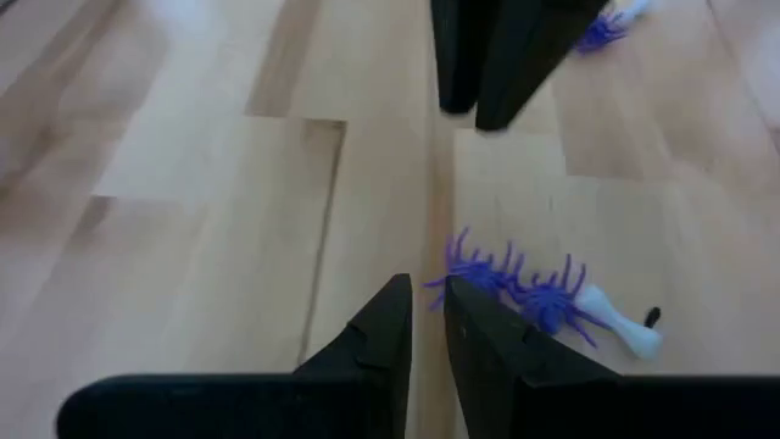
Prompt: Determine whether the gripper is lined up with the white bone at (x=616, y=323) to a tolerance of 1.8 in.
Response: no

